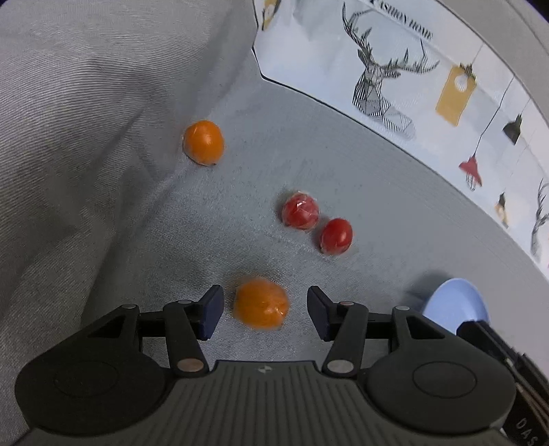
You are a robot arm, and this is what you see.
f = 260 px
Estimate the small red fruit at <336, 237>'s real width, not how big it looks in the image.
roughly 2.9 cm
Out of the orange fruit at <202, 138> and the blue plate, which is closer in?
the orange fruit
